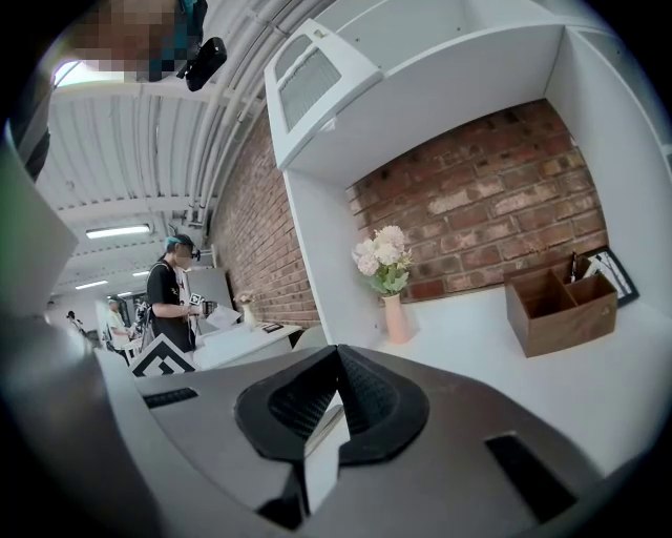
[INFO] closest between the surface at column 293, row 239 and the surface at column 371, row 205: The surface at column 371, row 205
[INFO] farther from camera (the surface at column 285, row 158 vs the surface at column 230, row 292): The surface at column 230, row 292
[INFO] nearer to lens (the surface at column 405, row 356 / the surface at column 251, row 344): The surface at column 405, row 356
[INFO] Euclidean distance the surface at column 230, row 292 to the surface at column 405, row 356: 243.4cm
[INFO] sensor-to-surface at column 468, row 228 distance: 36.3cm
